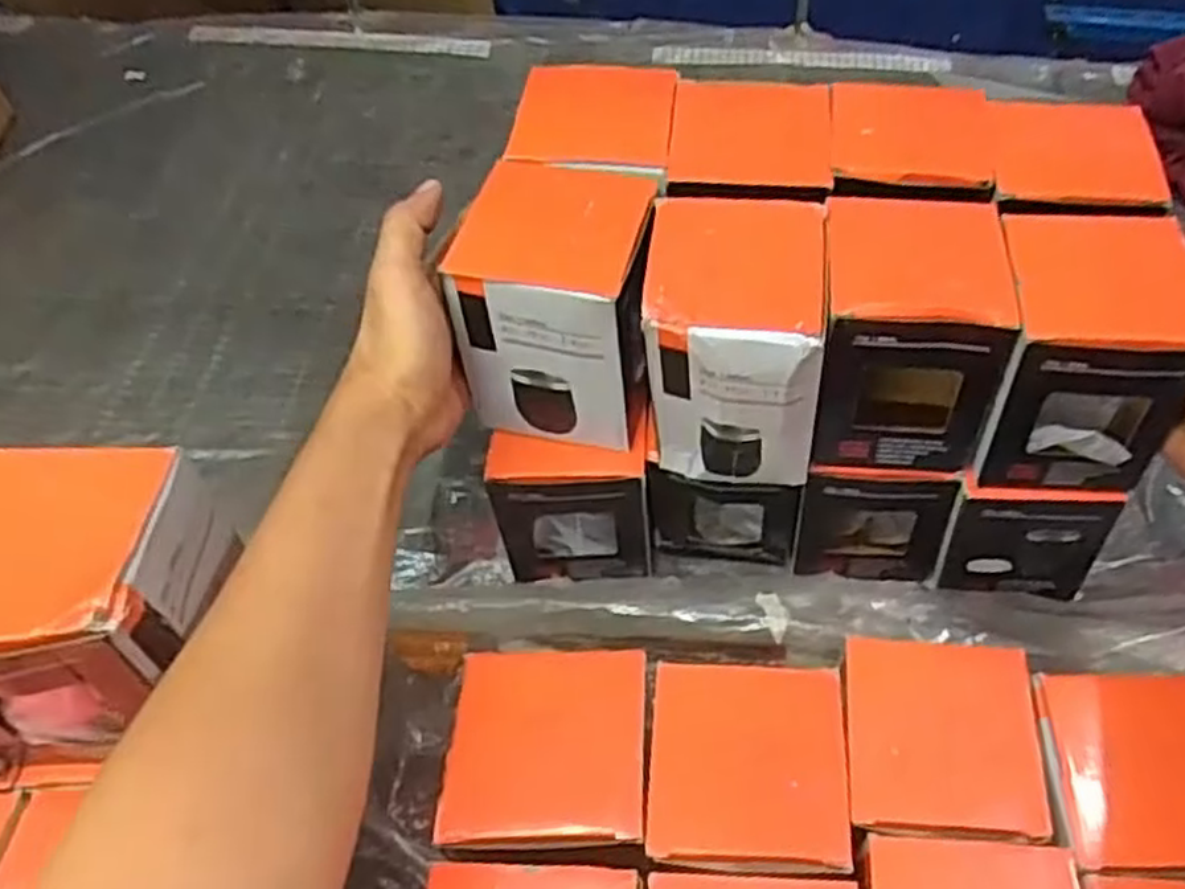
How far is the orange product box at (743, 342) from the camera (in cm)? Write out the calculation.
Edges: (738, 199), (726, 481)
Physical span ≈ 15.0 cm
Span in pixels = √((738 - 726)² + (481 - 199)²) = 282 px
Focal length ≈ 940 px
Distance = focal length × physical span / span in pixels = 940 × 15.0 / 282 = 50.0 cm
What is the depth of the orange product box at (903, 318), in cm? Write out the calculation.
Edges: (915, 199), (915, 470)
Physical span ≈ 14.7 cm
Span in pixels = 470 - 199 = 271 px
Distance = focal length × physical span / span in pixels = 940 × 14.7 / 271 = 51.0 cm
